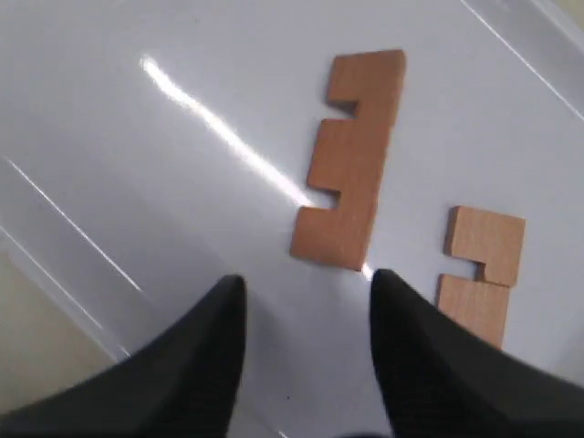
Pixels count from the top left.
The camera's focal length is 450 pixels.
Operator: How far off is the tray at column 211, row 128 from the spot at pixel column 575, row 101, in mm?
Robot: 139
Operator: What's the camera's distance to the spot at pixel column 484, row 377, in mm?
Robot: 67
Operator: Give me the range from the camera to the tray at column 211, row 128. Give it in mm.
Robot: 163
Operator: For this image, determine the depth of the spot at pixel column 575, row 101. Give it in mm.
Robot: 175
Operator: Distance of the spot at pixel column 328, row 340 from camera < 300 mm?
Robot: yep
Operator: Work out which of the spot at pixel column 461, row 16 and the spot at pixel column 45, row 363 is closer to the camera.
Robot: spot at pixel column 45, row 363
Operator: how far between the spot at pixel column 461, row 16 and the spot at pixel column 484, row 377
Give it in mm.
Robot: 150
